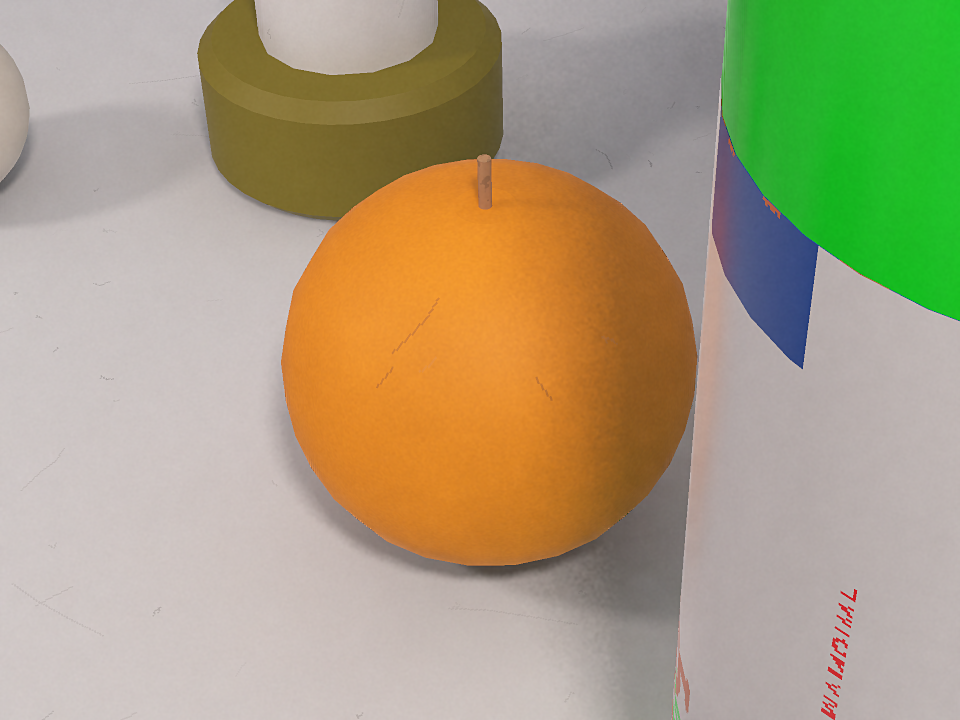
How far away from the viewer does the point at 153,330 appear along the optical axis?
1.337 ft

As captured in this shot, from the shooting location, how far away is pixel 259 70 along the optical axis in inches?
16.87

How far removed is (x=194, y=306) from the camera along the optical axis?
414mm

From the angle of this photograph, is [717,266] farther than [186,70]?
No

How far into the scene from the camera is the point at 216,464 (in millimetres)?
372

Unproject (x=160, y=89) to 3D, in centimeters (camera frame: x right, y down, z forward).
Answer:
(-9.0, -7.6, 49.0)

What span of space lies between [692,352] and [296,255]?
13.4cm

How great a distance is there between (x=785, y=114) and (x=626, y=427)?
147mm

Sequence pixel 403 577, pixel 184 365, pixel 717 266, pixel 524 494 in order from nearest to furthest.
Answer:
pixel 717 266 → pixel 524 494 → pixel 403 577 → pixel 184 365

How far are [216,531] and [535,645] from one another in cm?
7.2

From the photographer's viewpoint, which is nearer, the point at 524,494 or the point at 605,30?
the point at 524,494

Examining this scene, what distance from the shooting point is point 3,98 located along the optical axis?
1.398 feet

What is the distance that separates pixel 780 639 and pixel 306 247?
248 mm

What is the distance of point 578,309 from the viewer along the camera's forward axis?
0.998ft

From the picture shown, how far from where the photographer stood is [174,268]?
16.76 inches

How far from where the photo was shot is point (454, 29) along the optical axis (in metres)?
0.442

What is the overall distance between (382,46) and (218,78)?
42 mm

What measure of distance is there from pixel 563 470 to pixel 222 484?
92 mm

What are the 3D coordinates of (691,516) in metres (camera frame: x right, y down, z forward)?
(0.027, 0.020, 0.225)

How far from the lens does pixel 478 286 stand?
11.94 inches

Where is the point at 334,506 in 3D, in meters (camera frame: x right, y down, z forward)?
(-0.030, 0.030, 0.362)

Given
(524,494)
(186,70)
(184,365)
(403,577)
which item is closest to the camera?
(524,494)
